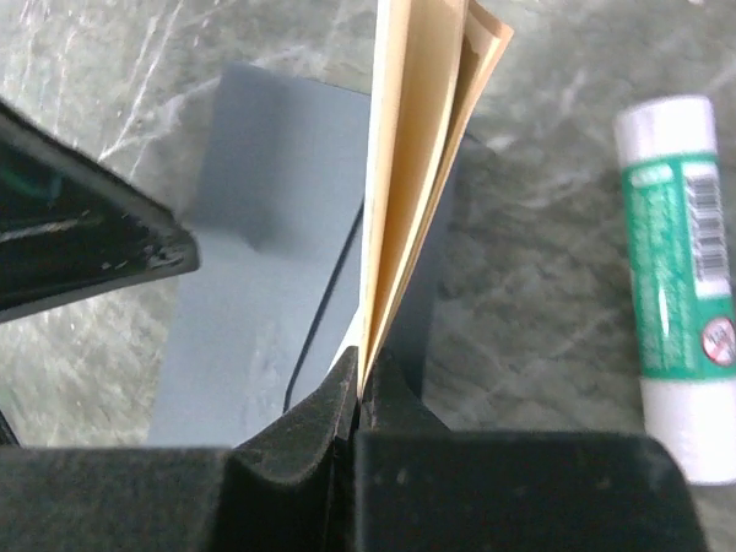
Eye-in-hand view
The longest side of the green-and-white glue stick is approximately 0.08 m.
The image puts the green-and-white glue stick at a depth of 0.11 m.
